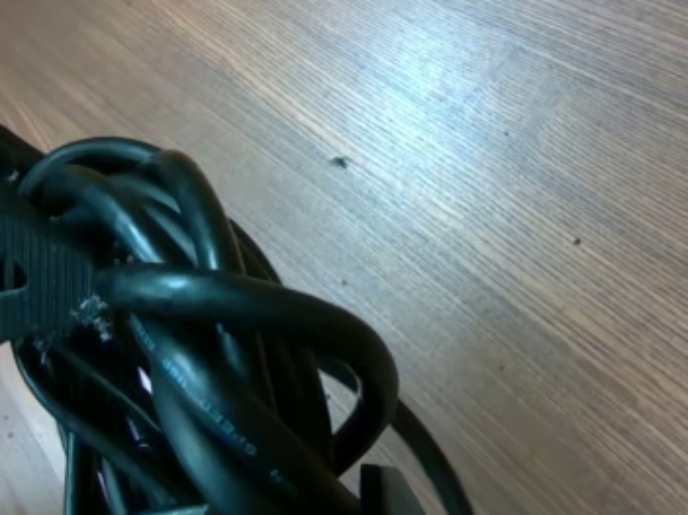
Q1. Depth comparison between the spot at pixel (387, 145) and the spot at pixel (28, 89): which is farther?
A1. the spot at pixel (28, 89)

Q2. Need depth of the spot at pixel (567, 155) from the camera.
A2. approximately 29.9 centimetres

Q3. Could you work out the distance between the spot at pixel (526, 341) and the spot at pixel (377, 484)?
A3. approximately 21.6 centimetres

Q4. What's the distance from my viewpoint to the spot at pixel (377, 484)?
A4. approximately 8.7 centimetres

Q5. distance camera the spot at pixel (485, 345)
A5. approximately 29.6 centimetres

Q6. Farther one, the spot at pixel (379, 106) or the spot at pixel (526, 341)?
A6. the spot at pixel (379, 106)

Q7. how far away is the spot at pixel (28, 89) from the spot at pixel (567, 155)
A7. approximately 42.8 centimetres

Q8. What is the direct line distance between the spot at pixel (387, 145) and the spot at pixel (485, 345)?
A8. approximately 11.9 centimetres

